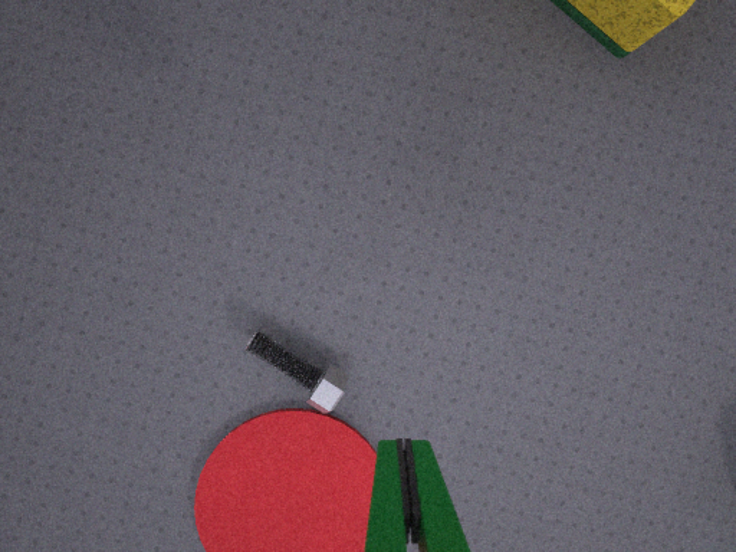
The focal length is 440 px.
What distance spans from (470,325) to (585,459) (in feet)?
0.295

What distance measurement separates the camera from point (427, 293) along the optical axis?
0.212 m

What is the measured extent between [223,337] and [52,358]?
8.1 centimetres

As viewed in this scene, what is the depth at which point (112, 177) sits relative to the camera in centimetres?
20.4

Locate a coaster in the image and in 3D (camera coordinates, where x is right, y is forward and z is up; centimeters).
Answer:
(286,486), at (-3.9, 21.0, -10.1)

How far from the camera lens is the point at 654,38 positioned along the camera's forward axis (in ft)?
0.688

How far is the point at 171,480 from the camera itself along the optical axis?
212 mm

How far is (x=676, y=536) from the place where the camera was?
0.222m

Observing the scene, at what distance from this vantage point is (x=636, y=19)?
184mm

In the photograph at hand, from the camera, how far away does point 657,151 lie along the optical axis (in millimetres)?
212

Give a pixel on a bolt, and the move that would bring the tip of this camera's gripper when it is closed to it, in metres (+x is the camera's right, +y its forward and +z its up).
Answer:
(316, 380), offset (-0.032, 0.082, -0.001)

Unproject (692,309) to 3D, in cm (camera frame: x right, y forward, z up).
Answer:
(16.1, 21.7, -1.7)

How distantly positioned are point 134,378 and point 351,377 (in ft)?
0.340

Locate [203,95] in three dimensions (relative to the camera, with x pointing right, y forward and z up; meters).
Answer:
(-0.077, 0.204, 0.084)

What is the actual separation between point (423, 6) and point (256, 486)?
0.791ft

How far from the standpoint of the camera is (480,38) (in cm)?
20.7
